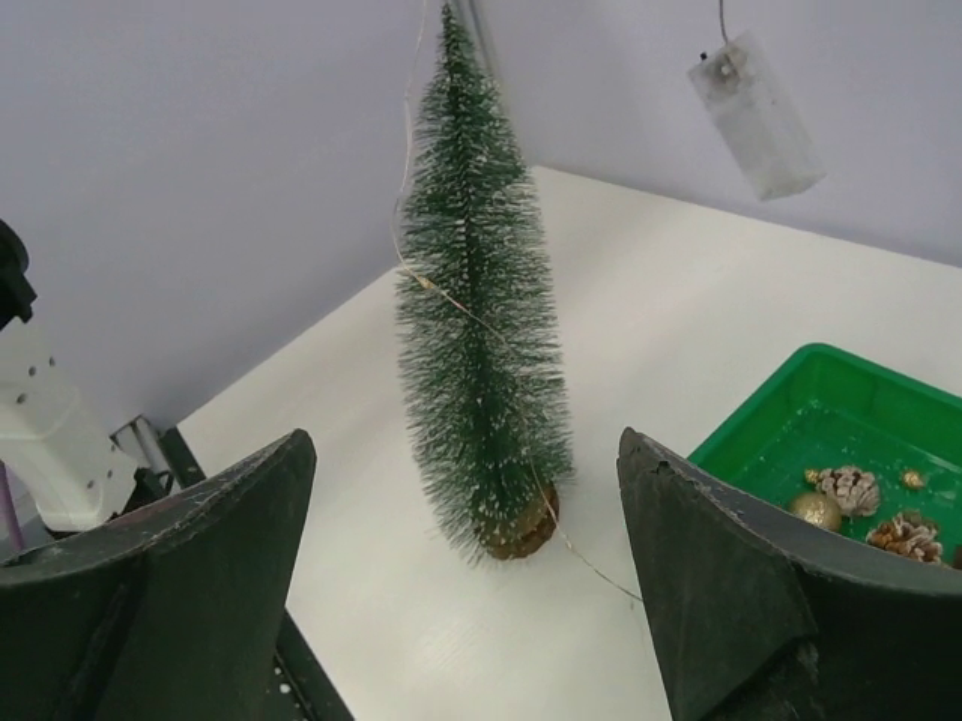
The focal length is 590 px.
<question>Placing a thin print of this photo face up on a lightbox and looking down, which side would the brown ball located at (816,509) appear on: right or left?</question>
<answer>right</answer>
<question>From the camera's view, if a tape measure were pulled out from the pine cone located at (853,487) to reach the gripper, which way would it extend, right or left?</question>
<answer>left</answer>
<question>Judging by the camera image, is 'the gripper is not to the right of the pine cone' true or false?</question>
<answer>true</answer>
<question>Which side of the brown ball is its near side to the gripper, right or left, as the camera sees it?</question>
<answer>left</answer>
